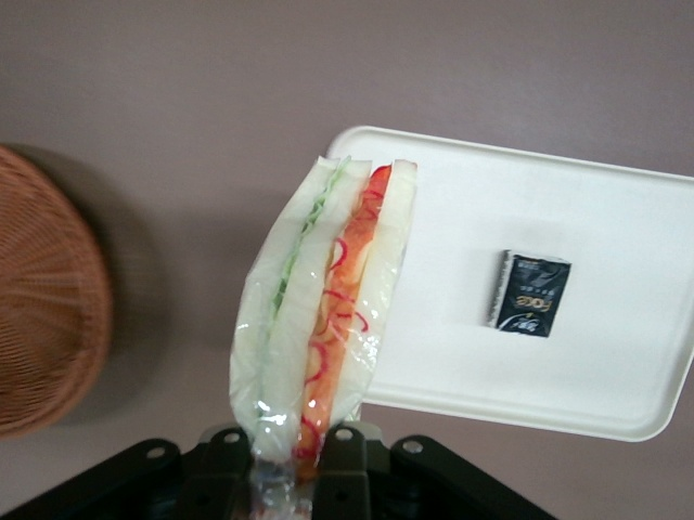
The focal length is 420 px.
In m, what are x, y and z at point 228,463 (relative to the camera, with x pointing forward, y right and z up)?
(0.103, -0.030, -0.049)

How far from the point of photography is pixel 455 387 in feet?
1.426

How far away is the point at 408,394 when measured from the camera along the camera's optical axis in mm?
438

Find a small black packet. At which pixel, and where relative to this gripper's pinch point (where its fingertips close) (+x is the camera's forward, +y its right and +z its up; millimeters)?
(528, 294), offset (224, 177, 26)

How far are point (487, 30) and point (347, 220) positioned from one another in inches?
12.15

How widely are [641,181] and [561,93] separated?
0.365 ft

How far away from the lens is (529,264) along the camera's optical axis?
38.4 cm

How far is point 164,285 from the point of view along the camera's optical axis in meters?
0.422

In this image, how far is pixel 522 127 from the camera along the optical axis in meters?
0.379

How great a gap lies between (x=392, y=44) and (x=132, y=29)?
232 millimetres

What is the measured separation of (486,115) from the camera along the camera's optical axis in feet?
1.240

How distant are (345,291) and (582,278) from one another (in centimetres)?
35.8

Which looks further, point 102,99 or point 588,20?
point 102,99

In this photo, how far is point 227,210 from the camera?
0.405 meters

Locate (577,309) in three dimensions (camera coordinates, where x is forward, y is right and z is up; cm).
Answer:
(41.2, 22.4, -4.3)

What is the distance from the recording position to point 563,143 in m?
0.381

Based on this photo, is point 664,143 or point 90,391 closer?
point 664,143

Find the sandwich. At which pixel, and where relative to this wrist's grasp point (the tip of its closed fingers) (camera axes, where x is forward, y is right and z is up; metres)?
[319, 310], offset (-0.037, 0.003, 0.039)

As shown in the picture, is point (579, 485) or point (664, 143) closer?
point (664, 143)

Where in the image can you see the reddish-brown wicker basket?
(43,314)

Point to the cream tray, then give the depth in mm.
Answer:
(608, 205), 390 mm
